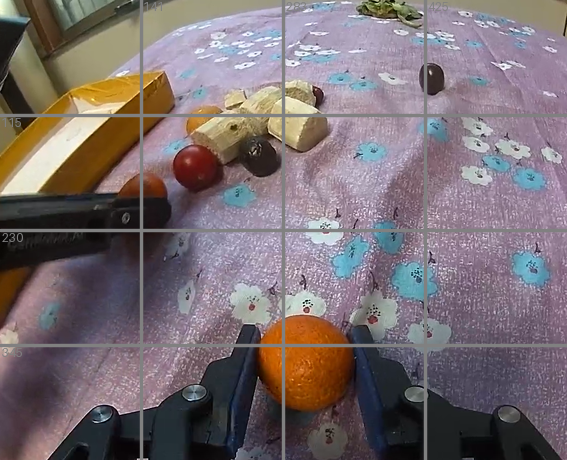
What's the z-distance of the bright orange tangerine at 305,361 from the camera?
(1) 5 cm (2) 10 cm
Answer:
2
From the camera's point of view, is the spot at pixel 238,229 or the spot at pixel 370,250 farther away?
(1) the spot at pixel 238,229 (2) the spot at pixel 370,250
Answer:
1
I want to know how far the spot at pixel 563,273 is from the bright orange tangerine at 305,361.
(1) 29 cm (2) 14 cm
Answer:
2
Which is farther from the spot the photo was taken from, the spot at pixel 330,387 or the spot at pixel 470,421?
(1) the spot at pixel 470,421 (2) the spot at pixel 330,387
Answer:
2
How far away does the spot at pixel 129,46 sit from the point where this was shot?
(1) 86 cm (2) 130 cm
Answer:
2
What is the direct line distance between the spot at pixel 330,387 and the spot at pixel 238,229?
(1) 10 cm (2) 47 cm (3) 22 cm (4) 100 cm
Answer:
1
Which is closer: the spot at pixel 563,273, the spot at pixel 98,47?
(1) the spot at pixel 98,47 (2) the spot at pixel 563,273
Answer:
2
